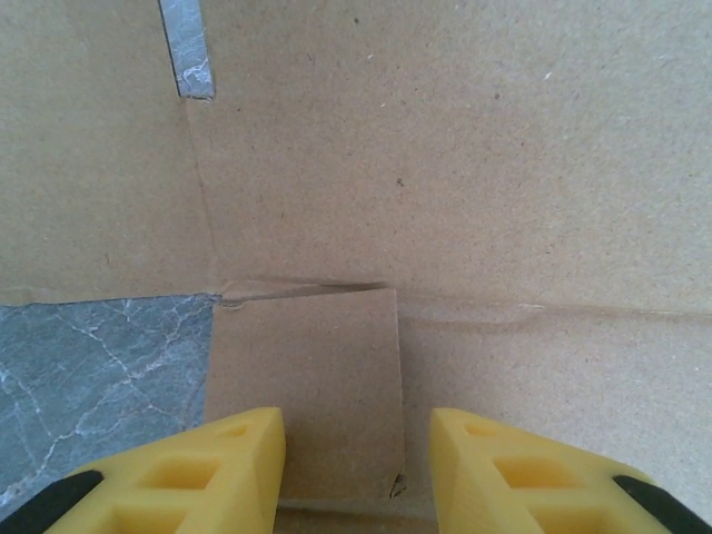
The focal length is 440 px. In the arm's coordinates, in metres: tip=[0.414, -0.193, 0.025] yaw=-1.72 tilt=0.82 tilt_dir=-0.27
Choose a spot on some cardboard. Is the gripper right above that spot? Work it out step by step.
Cardboard: at (315, 356)
Spot straight below the gripper: (353, 430)
Error right in the picture ~ -0.010 m
Error up in the picture ~ 0.017 m
Picture right, in the arm's axes = (cos(yaw), sin(yaw)) = (cos(-1.72), sin(-1.72)) = (-0.149, -0.989)
Picture up, in the arm's axes = (-sin(yaw), cos(yaw)) = (0.989, -0.149)
Move = error right * picture right + error up * picture up = -0.010 * (-0.149, -0.989) + 0.017 * (0.989, -0.149) = (0.018, 0.007) m
Target = tip + move = (0.414, -0.193) + (0.018, 0.007) = (0.432, -0.186) m
Distance to move = sqrt(0.018**2 + 0.007**2) = 0.019 m
Lined up (within 0.02 m)? 0.019 < 0.02, so yes
